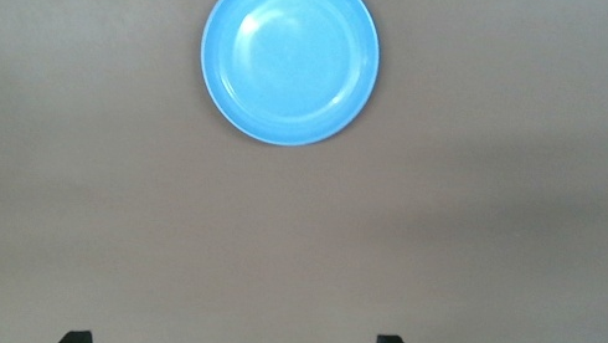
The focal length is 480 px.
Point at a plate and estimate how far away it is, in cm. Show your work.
Pixel: (290, 37)
Edge pixels: (201, 54), (379, 54)
Size in pixels = 379 - 201 = 178 px
True size: about 20.1 cm
Distance from the camera = focal length * true size / size in pixels = 480 * 20.1 / 178 = 54.2 cm
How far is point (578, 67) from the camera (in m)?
0.55
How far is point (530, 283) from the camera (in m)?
0.61
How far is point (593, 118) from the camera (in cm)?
55.9
